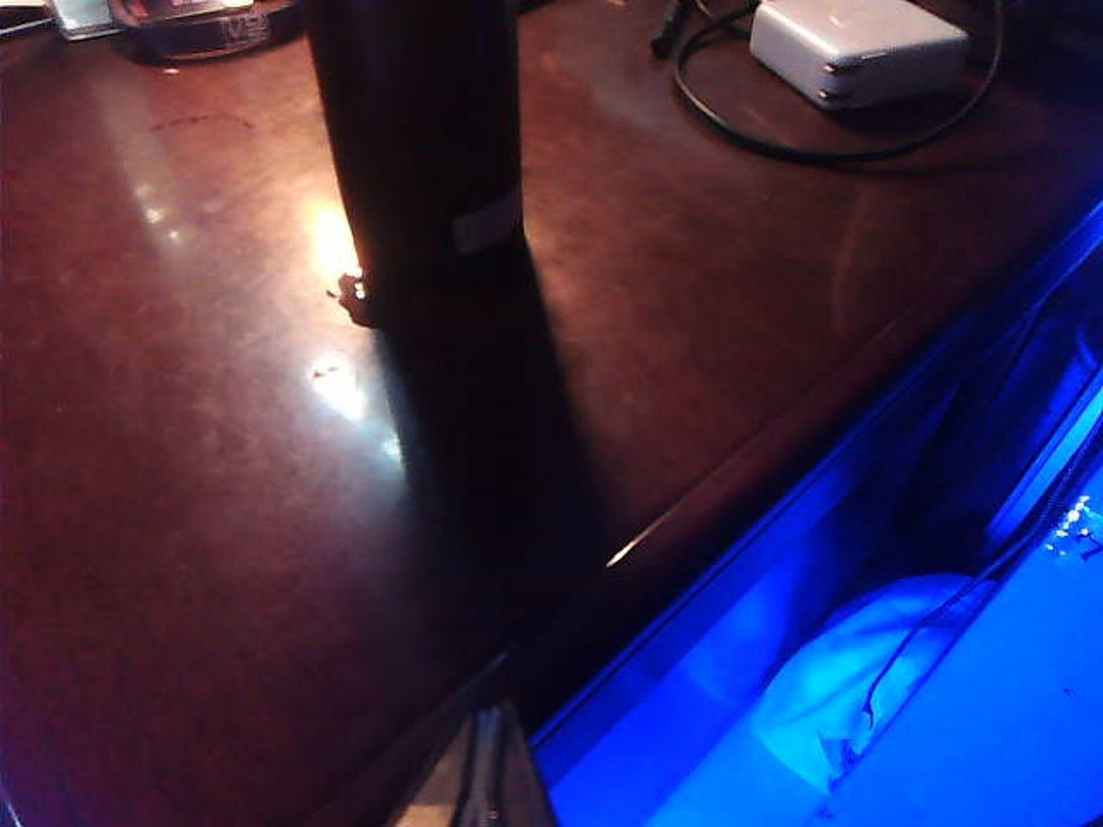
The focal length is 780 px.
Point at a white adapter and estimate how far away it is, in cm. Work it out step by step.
Location: (852, 52)
Edge pixels: (754, 54), (965, 54)
Size in the image = 965 - 754 = 211 px
True size ≈ 10.2 cm
Distance = focal length * true size / size in the image = 780 * 10.2 / 211 = 37.7 cm
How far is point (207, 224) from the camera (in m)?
0.31
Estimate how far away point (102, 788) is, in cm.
16.2
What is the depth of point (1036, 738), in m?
0.47
